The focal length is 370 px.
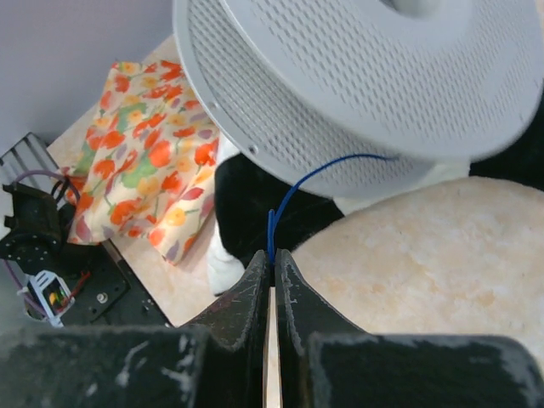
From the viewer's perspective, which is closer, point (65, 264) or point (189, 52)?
point (189, 52)

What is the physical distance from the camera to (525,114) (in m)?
0.175

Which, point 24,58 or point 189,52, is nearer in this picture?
point 189,52

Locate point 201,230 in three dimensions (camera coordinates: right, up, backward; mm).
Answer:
(-97, -37, -508)

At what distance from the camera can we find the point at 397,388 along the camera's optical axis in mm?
30

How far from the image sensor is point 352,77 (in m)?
0.142

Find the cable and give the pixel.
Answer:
(271, 229)

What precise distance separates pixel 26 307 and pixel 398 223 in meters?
0.533

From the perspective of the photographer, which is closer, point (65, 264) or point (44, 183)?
point (65, 264)

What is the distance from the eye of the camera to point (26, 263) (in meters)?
0.446

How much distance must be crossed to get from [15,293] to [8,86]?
1.139 feet

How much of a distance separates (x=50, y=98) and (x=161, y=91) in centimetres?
24.7

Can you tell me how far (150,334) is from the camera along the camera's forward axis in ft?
0.110

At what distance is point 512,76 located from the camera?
177mm

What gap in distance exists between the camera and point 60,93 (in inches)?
27.34

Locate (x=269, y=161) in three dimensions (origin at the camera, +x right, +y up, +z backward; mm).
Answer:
(-1, 22, -193)

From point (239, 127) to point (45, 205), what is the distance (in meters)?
0.371

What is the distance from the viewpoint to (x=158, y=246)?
1.524ft
